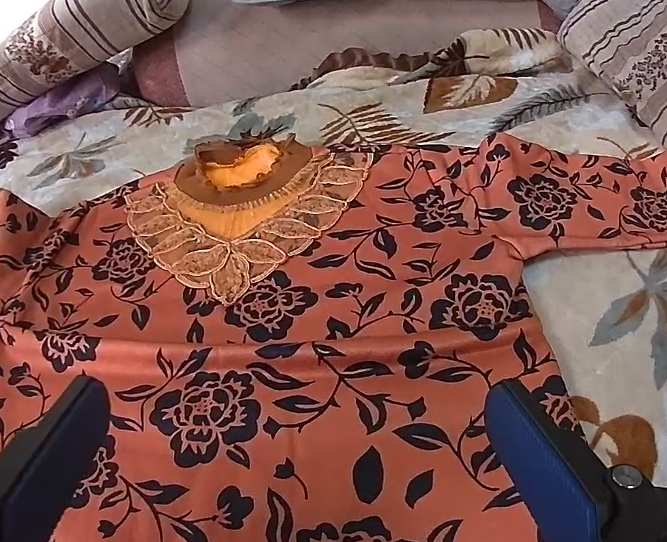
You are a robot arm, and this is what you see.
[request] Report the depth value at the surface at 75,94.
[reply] approx. 0.630m
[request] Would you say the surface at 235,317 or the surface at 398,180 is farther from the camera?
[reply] the surface at 398,180
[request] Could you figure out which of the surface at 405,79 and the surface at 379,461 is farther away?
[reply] the surface at 405,79
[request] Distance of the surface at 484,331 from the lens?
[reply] approx. 0.298m
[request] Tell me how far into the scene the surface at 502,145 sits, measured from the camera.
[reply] approx. 0.440m
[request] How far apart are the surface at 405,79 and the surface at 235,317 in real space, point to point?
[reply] approx. 0.468m
